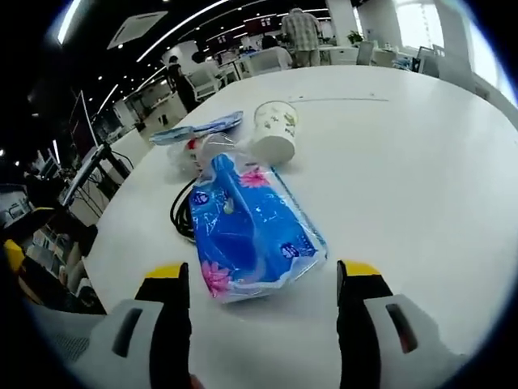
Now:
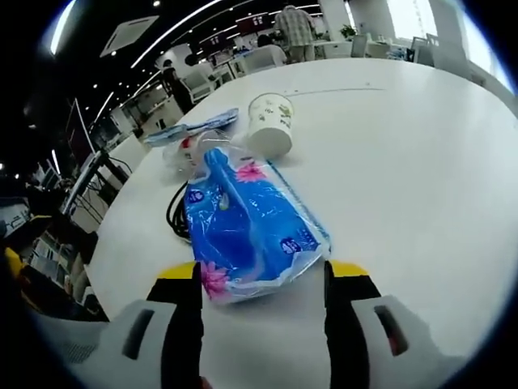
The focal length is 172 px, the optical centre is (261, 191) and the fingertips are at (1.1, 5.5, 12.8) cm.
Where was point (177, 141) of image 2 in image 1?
[183, 141]
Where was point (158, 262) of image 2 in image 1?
[158, 258]
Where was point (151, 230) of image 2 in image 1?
[152, 227]
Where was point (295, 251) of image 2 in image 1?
[293, 256]
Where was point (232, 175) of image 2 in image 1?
[237, 180]
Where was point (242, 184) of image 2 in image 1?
[246, 189]
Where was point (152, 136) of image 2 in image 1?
[158, 135]
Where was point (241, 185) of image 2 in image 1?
[246, 190]
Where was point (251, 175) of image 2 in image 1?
[255, 181]
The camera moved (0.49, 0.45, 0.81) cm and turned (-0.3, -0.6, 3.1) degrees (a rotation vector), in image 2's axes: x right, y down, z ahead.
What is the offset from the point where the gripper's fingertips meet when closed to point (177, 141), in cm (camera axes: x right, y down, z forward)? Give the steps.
Match in image 1: (183, 141)
Lens distortion: too large to triangulate
Depth by eye ~ 23.9 cm
Right of the camera ~ -13.2 cm
Down from the camera ~ -7.9 cm
From the fingertips = (right, down, depth) - fingertips = (-13.2, -7.9, 23.9) - (1.1, 5.5, 12.8) = (-14.3, -13.4, 11.1) cm
Would closing now pinch that exact spot? no
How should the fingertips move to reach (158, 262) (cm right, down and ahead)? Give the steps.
Match in image 1: (158, 258)
Lens distortion: too large to triangulate
Depth by eye ~ 16.9 cm
Right of the camera ~ -12.7 cm
Down from the camera ~ 8.6 cm
From the fingertips = (right, down, depth) - fingertips = (-12.7, 8.6, 16.9) - (1.1, 5.5, 12.8) = (-13.8, 3.1, 4.1) cm
Would closing now pinch that exact spot? no
